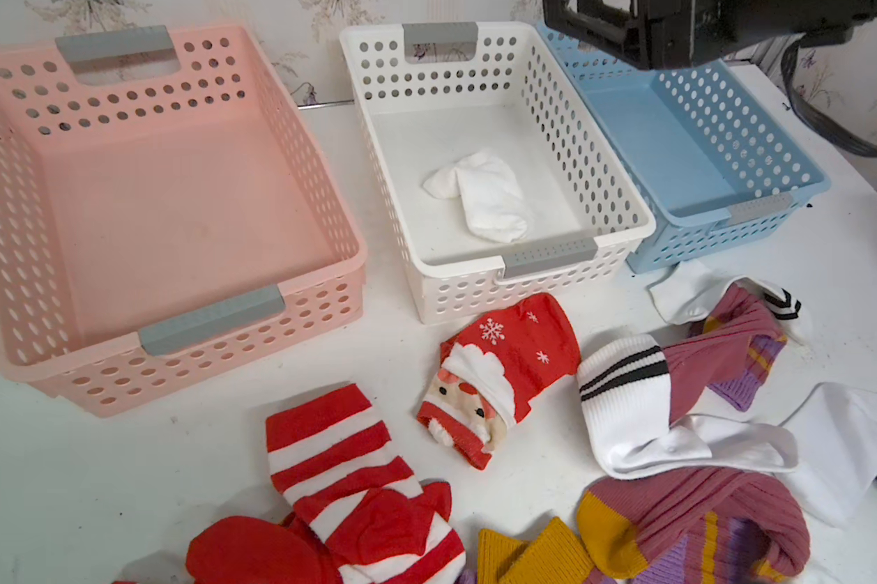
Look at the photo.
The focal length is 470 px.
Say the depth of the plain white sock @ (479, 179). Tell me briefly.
In camera coordinates, the plain white sock @ (479, 179) has a depth of 17.5in.
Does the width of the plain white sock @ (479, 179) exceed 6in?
no
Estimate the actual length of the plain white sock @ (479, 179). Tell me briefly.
The object referred to as the plain white sock @ (479, 179) is roughly 3.6in long.
